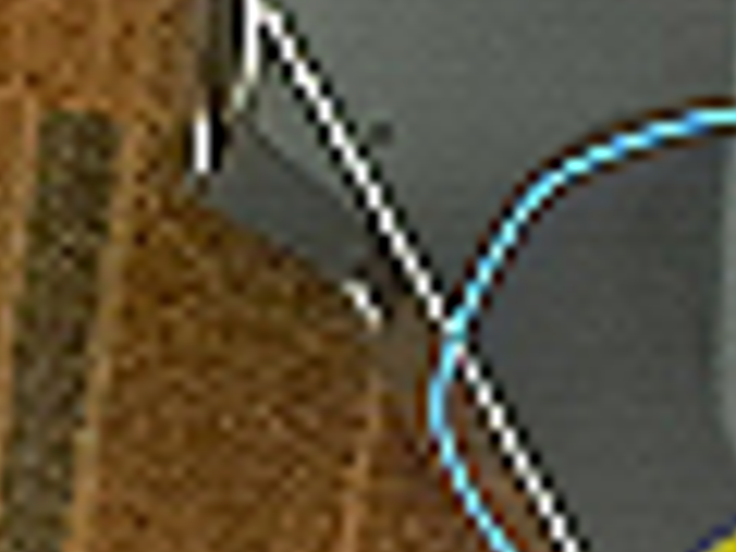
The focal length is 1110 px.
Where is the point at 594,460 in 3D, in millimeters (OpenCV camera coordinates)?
(87, 71, 418)

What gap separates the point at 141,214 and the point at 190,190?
0.03 meters

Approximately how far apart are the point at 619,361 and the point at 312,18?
169mm

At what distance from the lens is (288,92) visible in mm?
404

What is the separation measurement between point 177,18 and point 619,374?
0.39 m

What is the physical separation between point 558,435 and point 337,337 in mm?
340

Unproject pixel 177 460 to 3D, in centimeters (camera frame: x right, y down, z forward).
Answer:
(-12.2, 12.1, 74.6)

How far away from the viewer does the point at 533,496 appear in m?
0.42

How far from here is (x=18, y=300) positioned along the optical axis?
71.0 centimetres

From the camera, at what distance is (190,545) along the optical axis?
761 millimetres

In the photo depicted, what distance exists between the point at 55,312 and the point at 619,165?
16.63 inches

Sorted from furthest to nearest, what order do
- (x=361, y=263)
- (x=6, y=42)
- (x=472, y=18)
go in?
(x=6, y=42) > (x=361, y=263) > (x=472, y=18)

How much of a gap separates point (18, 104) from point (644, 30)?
0.41m

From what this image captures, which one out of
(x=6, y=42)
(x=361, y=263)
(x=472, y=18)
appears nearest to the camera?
(x=472, y=18)

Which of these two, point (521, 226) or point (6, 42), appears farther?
point (6, 42)

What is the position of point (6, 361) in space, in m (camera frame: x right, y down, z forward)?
(-0.219, 0.053, 0.718)

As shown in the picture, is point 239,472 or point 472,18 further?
point 239,472

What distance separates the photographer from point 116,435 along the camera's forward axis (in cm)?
73.7

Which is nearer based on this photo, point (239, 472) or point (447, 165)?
point (447, 165)

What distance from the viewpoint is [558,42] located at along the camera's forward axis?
405 mm

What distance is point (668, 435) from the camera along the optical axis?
0.42 meters

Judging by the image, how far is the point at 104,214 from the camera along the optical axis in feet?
2.31

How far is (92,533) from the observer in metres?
0.75
